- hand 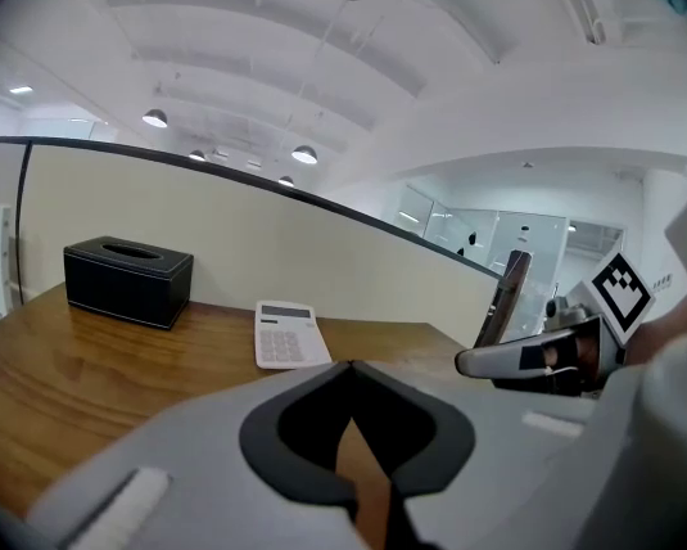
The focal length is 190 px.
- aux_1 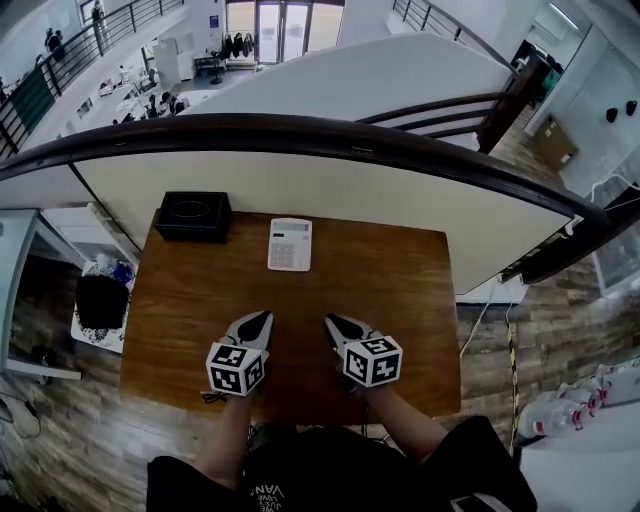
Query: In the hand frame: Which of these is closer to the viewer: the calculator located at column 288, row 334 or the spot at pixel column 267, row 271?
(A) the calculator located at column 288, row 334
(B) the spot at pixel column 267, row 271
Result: (A)
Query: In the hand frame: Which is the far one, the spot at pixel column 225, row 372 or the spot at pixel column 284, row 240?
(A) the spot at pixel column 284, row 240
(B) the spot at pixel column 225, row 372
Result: (A)
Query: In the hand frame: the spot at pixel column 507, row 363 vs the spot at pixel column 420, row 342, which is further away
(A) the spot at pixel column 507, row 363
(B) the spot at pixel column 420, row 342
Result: (B)
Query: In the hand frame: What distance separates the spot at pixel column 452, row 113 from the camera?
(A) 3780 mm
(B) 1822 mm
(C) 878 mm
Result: (B)
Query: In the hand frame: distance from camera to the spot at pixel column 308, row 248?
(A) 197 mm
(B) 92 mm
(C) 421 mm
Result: (C)
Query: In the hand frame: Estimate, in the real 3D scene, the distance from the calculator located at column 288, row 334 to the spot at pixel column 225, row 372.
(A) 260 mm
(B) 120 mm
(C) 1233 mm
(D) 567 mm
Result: (B)
